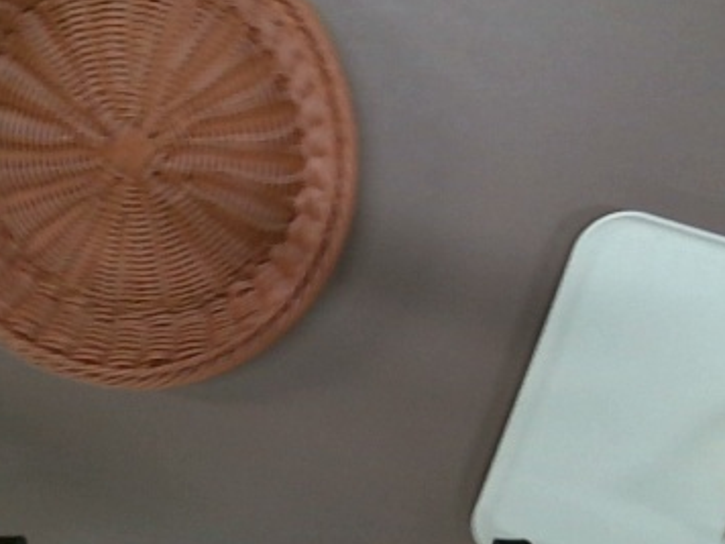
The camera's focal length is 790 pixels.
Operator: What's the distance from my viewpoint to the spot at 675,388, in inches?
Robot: approx. 21 inches
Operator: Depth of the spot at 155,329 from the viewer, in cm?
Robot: approx. 52 centimetres
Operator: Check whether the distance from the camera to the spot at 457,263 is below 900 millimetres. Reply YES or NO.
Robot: YES
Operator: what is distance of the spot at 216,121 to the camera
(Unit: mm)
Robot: approx. 503 millimetres
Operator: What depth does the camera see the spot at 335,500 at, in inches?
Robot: approx. 23 inches
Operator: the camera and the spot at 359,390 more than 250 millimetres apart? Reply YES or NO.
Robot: YES
